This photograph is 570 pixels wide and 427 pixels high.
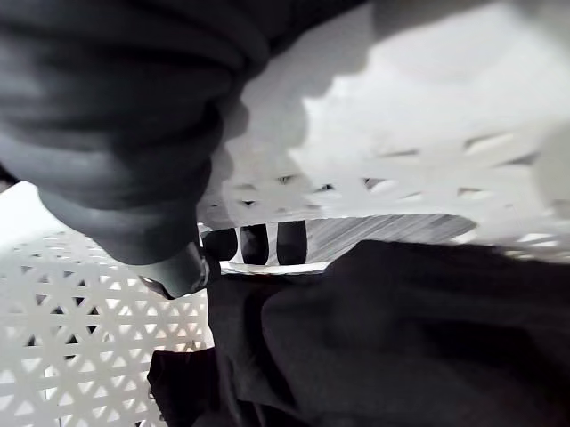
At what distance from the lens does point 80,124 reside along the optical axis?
1.49 inches

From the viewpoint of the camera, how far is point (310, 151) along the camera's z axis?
6.0 cm

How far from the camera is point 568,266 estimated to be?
8.2cm

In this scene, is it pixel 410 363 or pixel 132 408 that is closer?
pixel 410 363

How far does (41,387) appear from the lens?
0.476 feet

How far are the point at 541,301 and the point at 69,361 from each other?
0.745 ft

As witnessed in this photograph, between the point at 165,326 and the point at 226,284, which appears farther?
the point at 165,326

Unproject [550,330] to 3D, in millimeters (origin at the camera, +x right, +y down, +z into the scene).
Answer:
(85, 33, 82)

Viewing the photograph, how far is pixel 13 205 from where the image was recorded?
3.69 inches

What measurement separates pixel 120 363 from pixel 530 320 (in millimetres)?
220

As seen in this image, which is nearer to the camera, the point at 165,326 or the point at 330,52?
the point at 330,52

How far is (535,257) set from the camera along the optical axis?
8.8 centimetres

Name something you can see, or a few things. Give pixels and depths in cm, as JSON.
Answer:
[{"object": "black garment", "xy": [392, 338], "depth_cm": 9.9}]

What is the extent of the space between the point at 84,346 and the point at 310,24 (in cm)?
20.6

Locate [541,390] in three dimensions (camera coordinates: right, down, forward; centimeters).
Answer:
(8.4, 5.3, 8.3)

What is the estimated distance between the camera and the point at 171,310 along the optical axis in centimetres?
22.2

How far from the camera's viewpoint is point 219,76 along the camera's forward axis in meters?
0.043

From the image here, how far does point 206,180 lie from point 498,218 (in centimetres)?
7.9
